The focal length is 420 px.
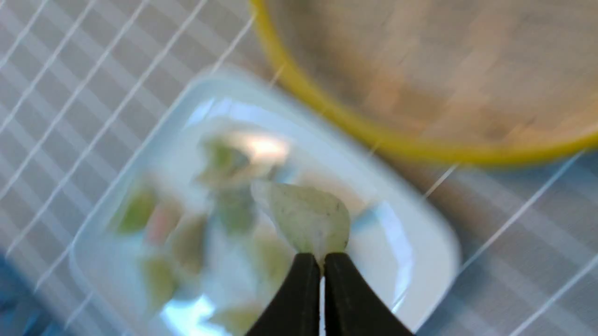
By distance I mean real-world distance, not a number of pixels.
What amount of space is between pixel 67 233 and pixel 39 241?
0.113ft

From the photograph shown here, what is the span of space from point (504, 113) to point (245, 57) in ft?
0.647

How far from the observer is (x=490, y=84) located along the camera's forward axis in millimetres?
253

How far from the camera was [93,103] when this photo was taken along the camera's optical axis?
38.2 centimetres

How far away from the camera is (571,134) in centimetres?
22.5

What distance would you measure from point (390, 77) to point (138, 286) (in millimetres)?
259

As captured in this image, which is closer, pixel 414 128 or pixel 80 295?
pixel 414 128

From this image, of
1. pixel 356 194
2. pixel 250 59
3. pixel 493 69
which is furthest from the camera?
pixel 250 59

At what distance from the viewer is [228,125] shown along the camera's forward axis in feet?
1.068

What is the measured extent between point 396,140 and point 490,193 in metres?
0.075

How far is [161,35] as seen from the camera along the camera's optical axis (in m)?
0.365

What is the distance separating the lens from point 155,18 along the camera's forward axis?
0.368 metres

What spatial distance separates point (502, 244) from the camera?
270 millimetres

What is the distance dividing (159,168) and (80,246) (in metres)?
0.107

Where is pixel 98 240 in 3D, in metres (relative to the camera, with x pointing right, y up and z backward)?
(-0.176, -0.055, -0.358)

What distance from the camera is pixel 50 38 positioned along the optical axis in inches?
15.88

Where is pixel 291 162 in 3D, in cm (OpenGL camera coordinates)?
(-1.2, 0.9, -31.0)

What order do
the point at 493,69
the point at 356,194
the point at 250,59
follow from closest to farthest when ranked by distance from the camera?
1. the point at 493,69
2. the point at 356,194
3. the point at 250,59

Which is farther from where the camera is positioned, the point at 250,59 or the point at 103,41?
the point at 103,41

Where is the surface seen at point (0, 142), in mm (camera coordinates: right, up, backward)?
(-299, 32, -413)

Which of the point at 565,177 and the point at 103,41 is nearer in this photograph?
the point at 565,177

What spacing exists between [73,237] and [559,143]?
0.380m

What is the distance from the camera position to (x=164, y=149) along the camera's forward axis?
0.349m
